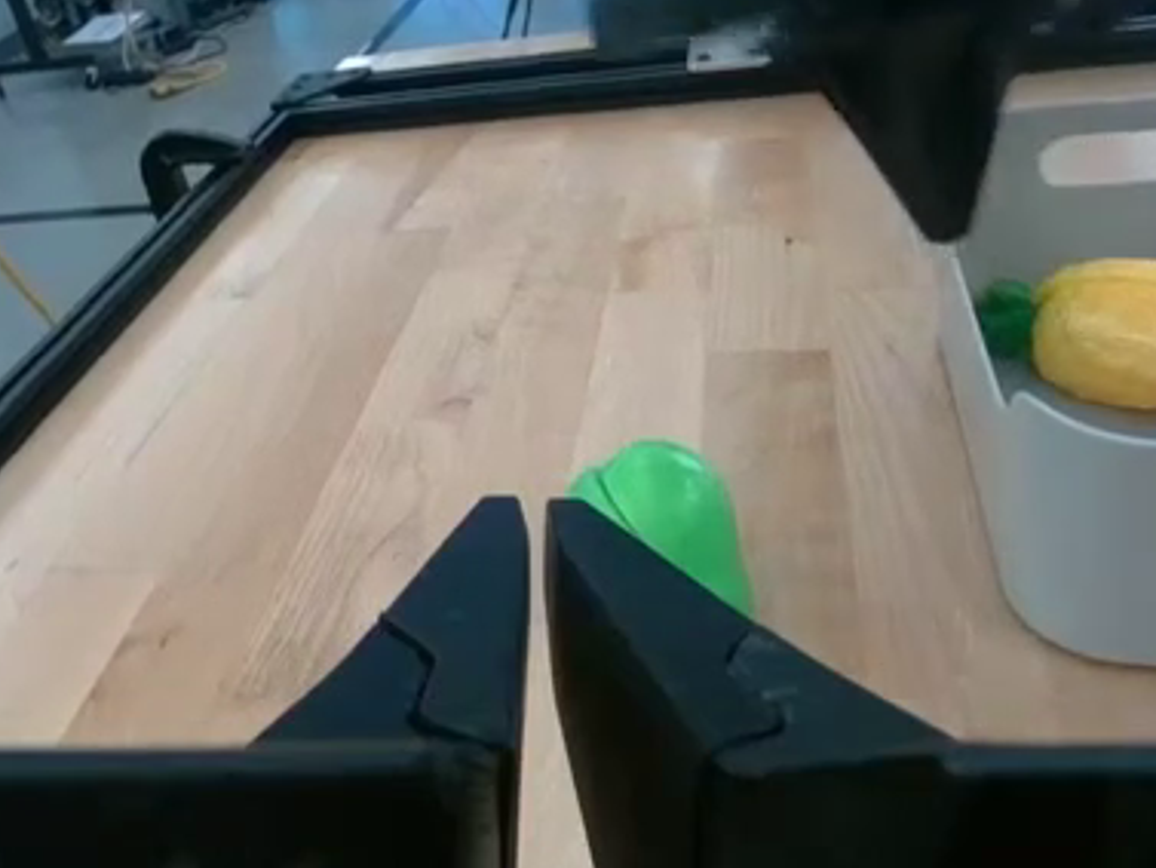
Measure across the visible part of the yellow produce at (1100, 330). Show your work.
True size ≈ 4.8 cm
Edge pixels: (1100, 262), (1100, 403)
Apparent size = 403 - 262 = 141 px
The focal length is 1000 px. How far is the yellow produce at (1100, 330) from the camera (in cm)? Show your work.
Depth = focal length · true size / apparent size = 1000 · 4.8 / 141 = 34.0 cm
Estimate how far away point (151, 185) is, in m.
0.674
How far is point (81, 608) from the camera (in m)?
0.355
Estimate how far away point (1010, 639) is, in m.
0.270
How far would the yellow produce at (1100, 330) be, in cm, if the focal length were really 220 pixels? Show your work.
Depth = focal length · true size / apparent size = 220 · 4.8 / 141 = 7.5 cm
